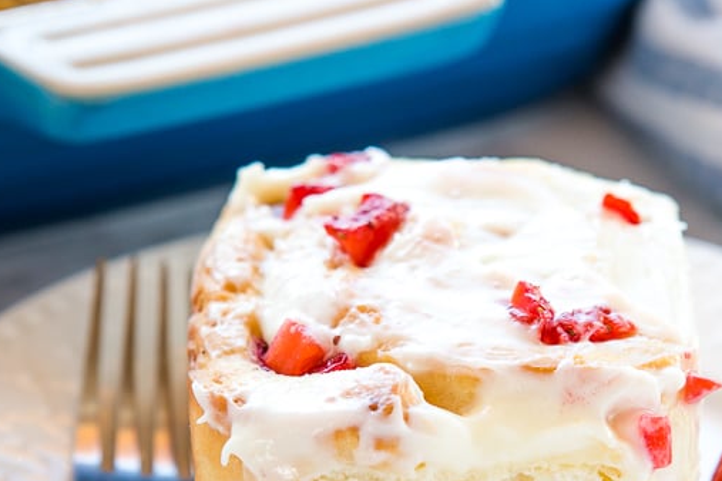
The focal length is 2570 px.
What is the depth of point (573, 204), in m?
0.485
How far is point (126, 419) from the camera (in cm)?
49.4
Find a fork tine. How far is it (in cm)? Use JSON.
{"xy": [137, 386], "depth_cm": 50.3}
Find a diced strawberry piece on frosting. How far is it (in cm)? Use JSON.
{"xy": [567, 320], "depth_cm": 44.1}
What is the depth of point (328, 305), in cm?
44.9
